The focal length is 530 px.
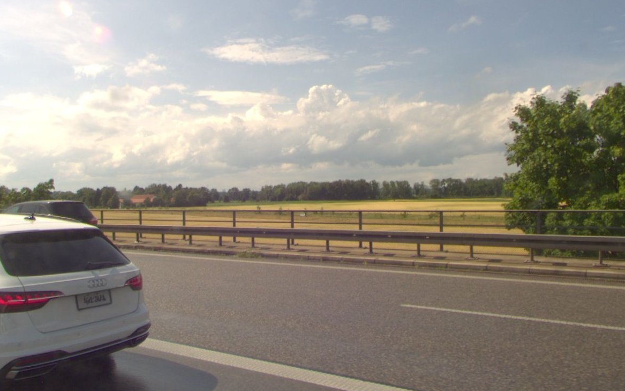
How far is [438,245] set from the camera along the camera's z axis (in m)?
13.6

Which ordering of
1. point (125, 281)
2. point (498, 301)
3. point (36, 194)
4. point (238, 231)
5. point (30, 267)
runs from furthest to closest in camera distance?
point (36, 194)
point (238, 231)
point (498, 301)
point (125, 281)
point (30, 267)

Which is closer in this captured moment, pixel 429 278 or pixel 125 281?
pixel 125 281

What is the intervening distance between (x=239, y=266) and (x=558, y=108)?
13283 mm

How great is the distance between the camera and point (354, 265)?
13413 millimetres

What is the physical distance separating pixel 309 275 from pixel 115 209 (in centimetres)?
1288

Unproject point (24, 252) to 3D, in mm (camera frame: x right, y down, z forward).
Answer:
(-2240, 429, 3852)

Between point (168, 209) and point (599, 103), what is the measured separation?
52.4 feet

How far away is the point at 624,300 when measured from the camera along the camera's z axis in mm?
8862

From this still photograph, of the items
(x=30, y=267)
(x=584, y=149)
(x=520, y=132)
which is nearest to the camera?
(x=30, y=267)

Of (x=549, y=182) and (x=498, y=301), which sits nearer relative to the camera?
(x=498, y=301)

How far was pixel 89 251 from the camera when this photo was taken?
17.0 ft

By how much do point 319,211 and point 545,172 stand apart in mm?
8540

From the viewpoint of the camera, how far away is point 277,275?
37.3 feet

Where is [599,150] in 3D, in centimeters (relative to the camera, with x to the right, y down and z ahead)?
(1085, -164, 2167)

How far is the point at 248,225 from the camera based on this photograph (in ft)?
58.1

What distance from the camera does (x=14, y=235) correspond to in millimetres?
3901

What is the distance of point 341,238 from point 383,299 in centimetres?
629

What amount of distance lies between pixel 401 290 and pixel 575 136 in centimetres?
1231

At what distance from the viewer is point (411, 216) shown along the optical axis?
50.2ft

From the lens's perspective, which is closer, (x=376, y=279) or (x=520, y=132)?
(x=376, y=279)

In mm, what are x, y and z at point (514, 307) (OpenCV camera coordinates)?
(2898, 1571, 8057)

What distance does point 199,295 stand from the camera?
28.2ft
